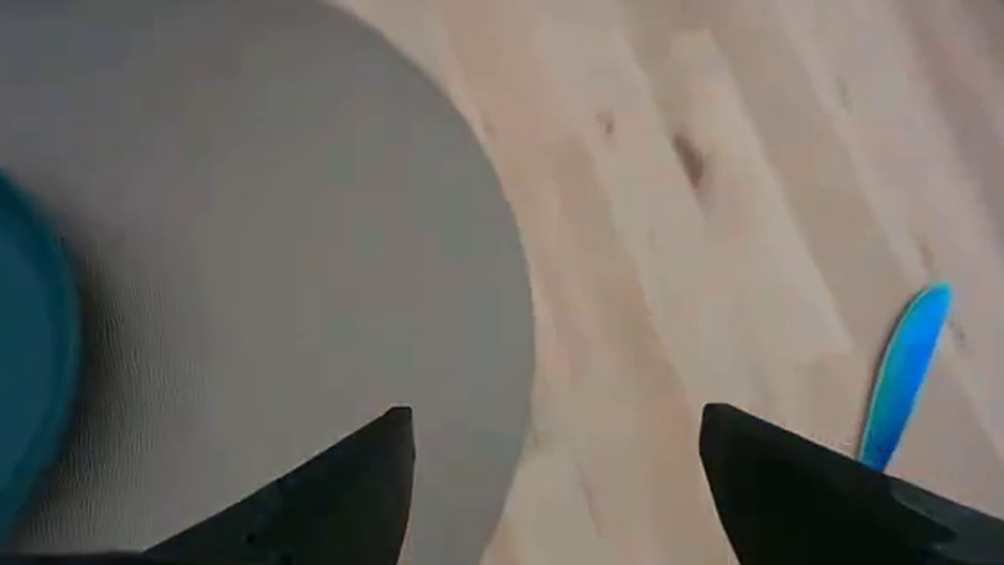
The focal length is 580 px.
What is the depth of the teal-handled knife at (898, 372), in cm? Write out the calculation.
Actual size ≈ 2.1 cm
Edge pixels: (881, 366), (923, 381)
Size in pixels = √((923 - 881)² + (381 - 366)²) = 45 px
Distance = focal length · actual size / size in pixels = 580 · 2.1 / 45 = 27.1 cm
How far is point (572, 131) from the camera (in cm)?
28.6
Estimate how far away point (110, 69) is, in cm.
26.9
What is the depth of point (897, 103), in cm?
31.0
